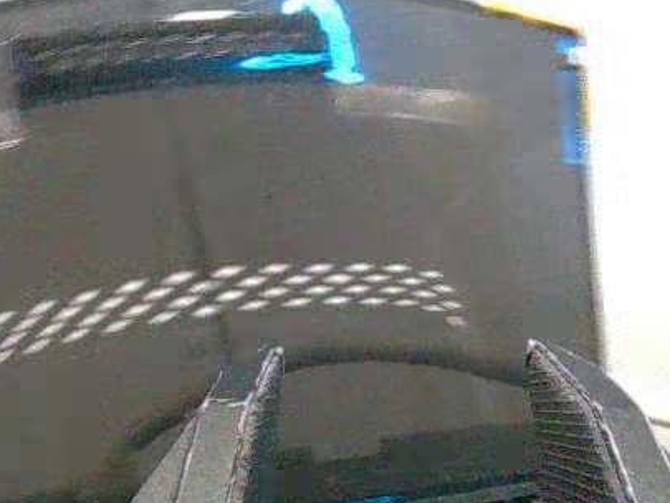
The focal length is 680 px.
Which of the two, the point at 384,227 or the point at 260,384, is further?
the point at 384,227

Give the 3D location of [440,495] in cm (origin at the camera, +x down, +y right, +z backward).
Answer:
(13.1, 5.7, -35.7)

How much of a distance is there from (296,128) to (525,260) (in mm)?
136

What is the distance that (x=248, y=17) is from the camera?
12.25 inches

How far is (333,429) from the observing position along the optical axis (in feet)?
1.145

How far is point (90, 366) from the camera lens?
320 millimetres

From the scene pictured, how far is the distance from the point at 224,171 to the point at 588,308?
0.204m

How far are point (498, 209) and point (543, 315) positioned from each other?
6.2cm

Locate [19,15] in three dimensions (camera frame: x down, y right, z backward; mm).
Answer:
(-103, -138, -294)

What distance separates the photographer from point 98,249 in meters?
0.313

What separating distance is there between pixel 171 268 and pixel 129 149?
2.29 inches

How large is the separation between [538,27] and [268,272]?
0.183 metres

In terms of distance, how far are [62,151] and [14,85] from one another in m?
0.034

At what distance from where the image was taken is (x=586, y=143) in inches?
13.95

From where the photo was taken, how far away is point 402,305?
1.130 ft

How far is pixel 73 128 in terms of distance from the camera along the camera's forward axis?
0.302m

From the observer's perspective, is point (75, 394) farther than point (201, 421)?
Yes

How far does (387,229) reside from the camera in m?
0.336

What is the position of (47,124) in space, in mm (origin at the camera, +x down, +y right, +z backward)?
(-57, -129, -300)

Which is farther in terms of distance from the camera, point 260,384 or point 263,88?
point 263,88

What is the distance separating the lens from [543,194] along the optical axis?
0.349m
